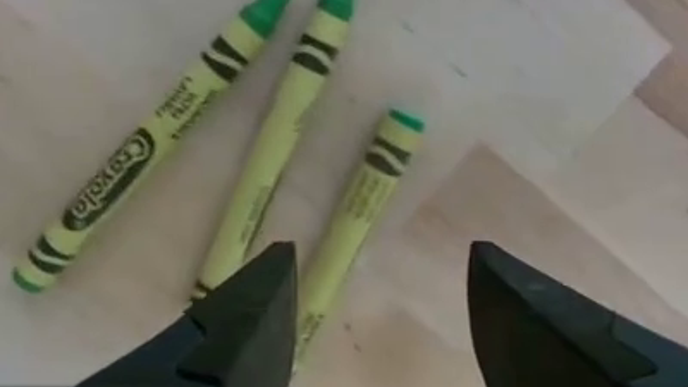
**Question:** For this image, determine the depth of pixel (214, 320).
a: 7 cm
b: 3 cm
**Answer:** a

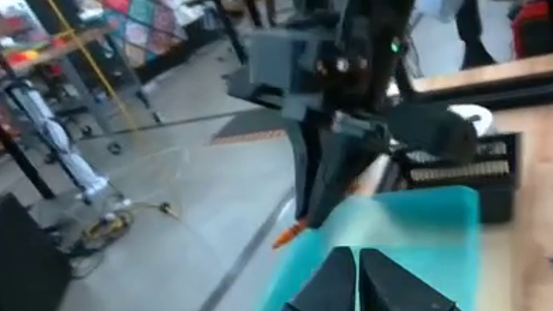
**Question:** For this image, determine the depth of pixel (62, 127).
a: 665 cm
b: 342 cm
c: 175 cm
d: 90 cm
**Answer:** b

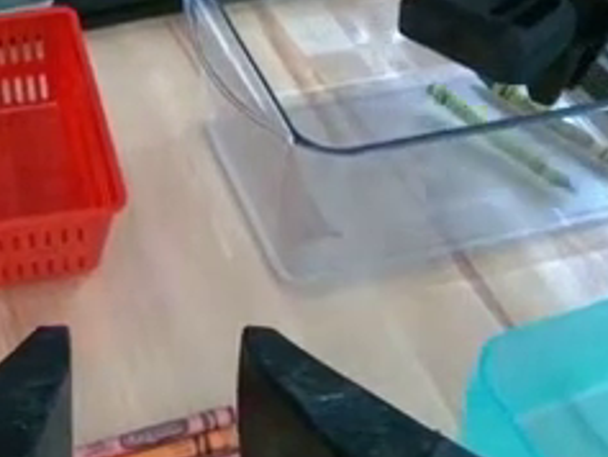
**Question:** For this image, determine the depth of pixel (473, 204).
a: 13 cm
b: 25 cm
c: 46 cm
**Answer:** c

